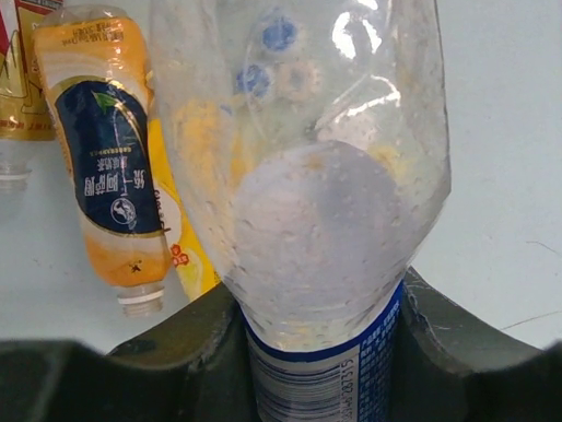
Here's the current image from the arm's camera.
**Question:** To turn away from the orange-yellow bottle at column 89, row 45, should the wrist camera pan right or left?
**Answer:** right

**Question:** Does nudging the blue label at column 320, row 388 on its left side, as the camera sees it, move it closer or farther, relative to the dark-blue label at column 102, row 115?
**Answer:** farther

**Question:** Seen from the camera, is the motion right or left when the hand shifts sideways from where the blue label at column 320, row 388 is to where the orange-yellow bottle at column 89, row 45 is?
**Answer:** left

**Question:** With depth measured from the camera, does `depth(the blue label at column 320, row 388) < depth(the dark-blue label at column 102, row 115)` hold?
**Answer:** yes

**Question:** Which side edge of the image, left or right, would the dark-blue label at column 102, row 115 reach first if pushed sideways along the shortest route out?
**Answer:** left

